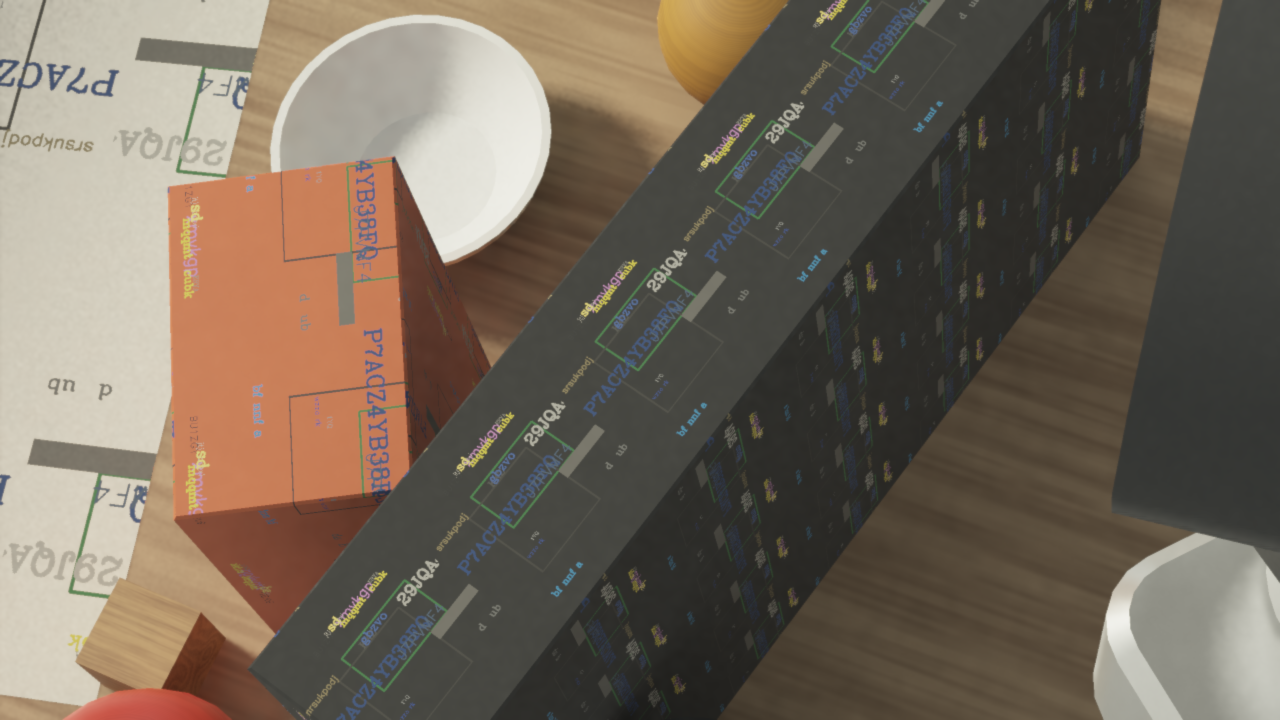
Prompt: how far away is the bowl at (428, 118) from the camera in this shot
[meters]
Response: From where the picture was taken, the bowl at (428, 118) is about 0.89 meters away.

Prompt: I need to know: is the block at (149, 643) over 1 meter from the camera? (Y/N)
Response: N.

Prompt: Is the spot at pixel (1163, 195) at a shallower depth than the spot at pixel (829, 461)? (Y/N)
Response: N.

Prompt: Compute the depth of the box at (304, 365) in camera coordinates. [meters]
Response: The box at (304, 365) appears at a camera distance of 0.67 meters.

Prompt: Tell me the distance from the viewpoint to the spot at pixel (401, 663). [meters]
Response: The spot at pixel (401, 663) is at a depth of 0.62 meters.

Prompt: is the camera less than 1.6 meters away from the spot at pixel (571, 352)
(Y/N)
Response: Y.

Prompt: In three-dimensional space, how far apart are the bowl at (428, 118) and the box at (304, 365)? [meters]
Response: distance from the bowl at (428, 118) to the box at (304, 365) is roughly 0.23 meters

